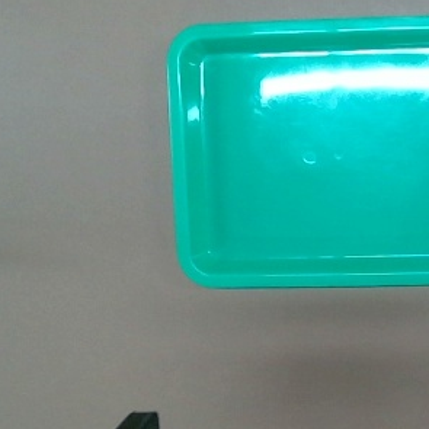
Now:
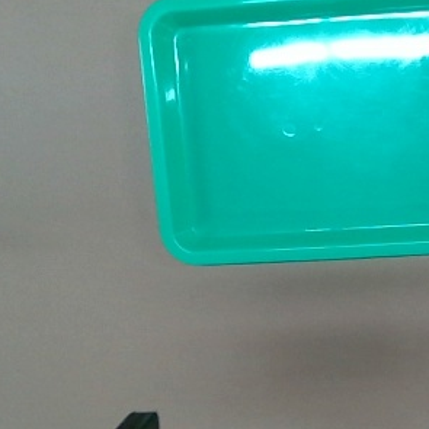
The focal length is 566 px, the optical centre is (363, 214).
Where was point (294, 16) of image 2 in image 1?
[319, 48]
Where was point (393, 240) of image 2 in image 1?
[408, 270]
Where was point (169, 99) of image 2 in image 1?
[193, 123]
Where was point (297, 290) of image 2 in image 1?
[310, 315]
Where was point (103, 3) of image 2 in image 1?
[133, 28]
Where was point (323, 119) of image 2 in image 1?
[343, 148]
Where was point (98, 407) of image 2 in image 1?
[104, 427]
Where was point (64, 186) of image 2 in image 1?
[84, 204]
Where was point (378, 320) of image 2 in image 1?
[390, 348]
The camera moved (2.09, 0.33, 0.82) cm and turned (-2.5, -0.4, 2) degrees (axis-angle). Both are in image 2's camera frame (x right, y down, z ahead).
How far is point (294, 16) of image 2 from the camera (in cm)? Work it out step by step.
Same point in image 1: (319, 48)
Lens distortion: small
Corrected for the turn = (319, 48) rotated by (2.5, 0.4, -2) degrees = (316, 23)
Parallax in x = 316 - 294 = 22 px
Pixels from centre = 316 - 363 = -47 px
Depth = (focal length · move right - pixels from centre · move ahead) / parallax = (566 · 2.09 - (-47) · 0.82) / 22 = (1182.94 - (-38.54)) / 22 = 1221.48 / 22 = 55.5 cm
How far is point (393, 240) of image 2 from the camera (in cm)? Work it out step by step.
Same point in image 1: (408, 270)
Lens distortion: small
Corrected for the turn = (408, 270) rotated by (2.5, 0.4, -2) degrees = (413, 244)
Parallax in x = 413 - 393 = 20 px
Pixels from centre = 413 - 363 = 50 px
Depth = (focal length · move right - pixels from centre · move ahead) / parallax = (566 · 2.09 - 50 · 0.82) / 20 = (1182.94 - 41) / 20 = 1141.94 / 20 = 57.1 cm
